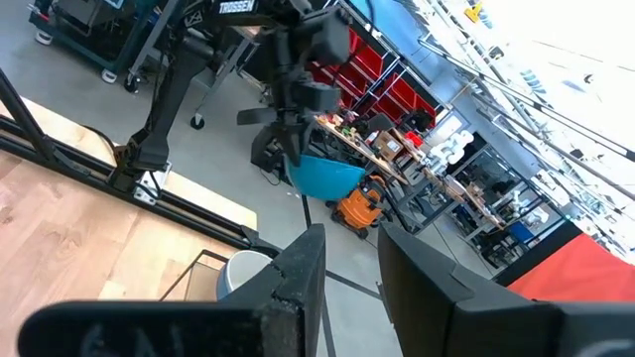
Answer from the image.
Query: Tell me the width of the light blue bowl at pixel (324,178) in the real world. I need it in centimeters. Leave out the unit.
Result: 7.1
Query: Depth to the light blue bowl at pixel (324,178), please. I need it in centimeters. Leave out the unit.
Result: 53.8
